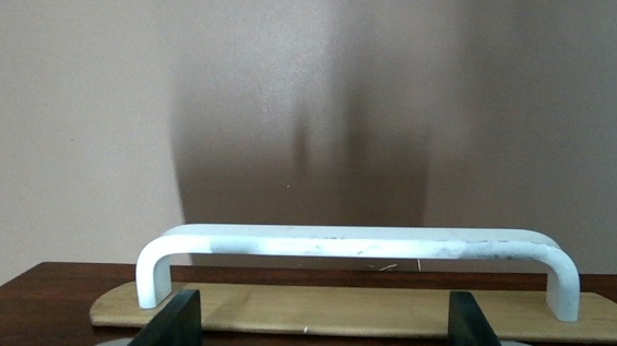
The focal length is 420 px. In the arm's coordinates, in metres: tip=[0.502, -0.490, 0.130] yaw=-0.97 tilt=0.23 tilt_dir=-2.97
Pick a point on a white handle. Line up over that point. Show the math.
White handle: at (349, 241)
Spot straight below the gripper: (326, 302)
Offset right in the image ~ 0.009 m
Offset up in the image ~ 0.028 m
Image right, in the arm's axes = (cos(yaw), sin(yaw)) = (cos(-0.97), sin(-0.97)) = (0.565, -0.825)
Image up, in the arm's axes = (-sin(yaw), cos(yaw)) = (0.825, 0.565)
Move = offset right * image right + offset up * image up = 0.009 * (0.565, -0.825) + 0.028 * (0.825, 0.565) = (0.028, 0.008) m
Target = tip + move = (0.502, -0.490) + (0.028, 0.008) = (0.530, -0.482) m
Length of the move = sqrt(0.028**2 + 0.008**2) = 0.029 m
Lined up before moving (within 0.02 m)? 0.029 >= 0.02, so no
